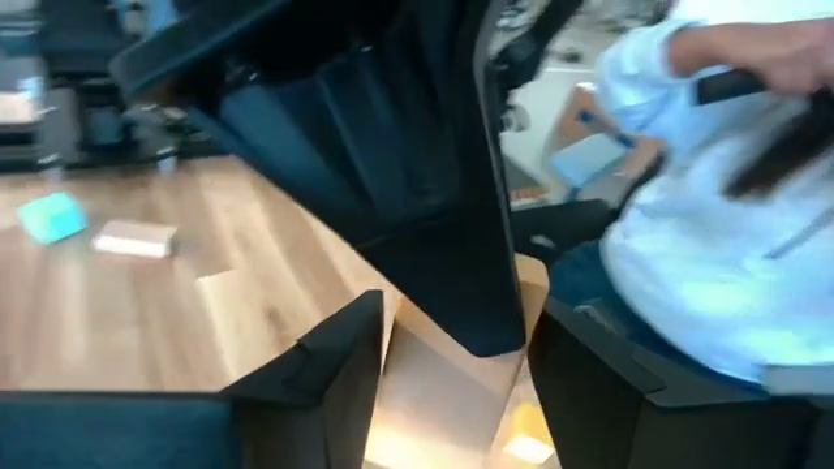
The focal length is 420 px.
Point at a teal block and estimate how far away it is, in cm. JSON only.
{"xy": [54, 219], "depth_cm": 38.4}
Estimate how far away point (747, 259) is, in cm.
45.8
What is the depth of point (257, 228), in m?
0.468
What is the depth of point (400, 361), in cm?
9.7
